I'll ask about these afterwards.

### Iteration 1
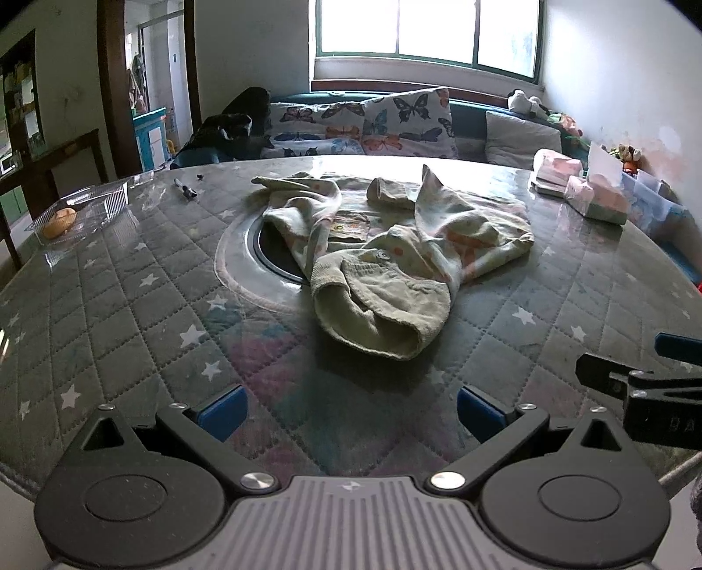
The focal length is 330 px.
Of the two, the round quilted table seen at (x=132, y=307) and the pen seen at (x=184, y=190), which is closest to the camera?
The round quilted table
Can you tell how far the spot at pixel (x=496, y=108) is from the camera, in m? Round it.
1.84 metres
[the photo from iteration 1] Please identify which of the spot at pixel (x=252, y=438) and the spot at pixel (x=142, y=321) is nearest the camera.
The spot at pixel (x=252, y=438)

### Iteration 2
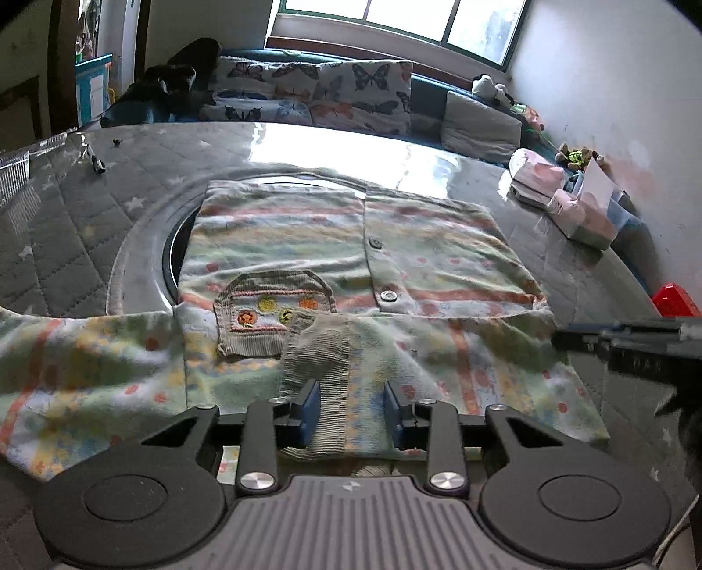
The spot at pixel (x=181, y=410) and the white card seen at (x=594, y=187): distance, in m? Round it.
0.65 metres

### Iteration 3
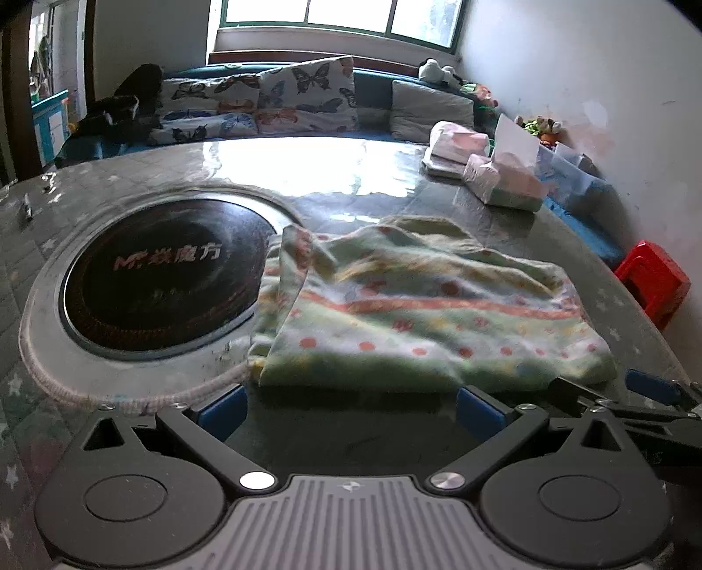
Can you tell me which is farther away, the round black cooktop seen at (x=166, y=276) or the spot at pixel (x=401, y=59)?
The spot at pixel (x=401, y=59)
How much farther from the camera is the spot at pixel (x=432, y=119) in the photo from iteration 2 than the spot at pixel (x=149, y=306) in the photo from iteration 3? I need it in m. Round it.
1.53 metres
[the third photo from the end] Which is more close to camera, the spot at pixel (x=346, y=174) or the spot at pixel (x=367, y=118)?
The spot at pixel (x=346, y=174)
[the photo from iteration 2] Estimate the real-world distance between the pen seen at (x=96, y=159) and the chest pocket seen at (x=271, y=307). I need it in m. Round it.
0.35 metres
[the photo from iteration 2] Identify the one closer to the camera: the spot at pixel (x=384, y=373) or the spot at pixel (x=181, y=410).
The spot at pixel (x=181, y=410)
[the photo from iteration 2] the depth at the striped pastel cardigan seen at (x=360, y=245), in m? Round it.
0.29 metres
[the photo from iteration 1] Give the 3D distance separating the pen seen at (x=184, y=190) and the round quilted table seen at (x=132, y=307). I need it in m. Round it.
0.31 metres
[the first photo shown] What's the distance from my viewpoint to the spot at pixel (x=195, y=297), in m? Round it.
0.28 metres
